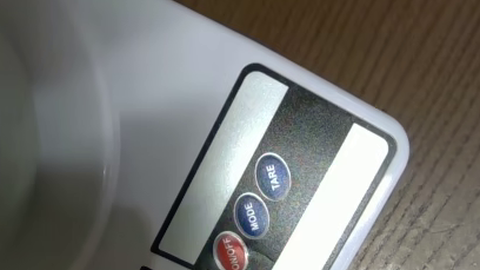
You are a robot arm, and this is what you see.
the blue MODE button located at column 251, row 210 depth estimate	124 mm
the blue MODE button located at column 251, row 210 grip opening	11 mm
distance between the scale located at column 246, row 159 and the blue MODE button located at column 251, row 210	17 mm
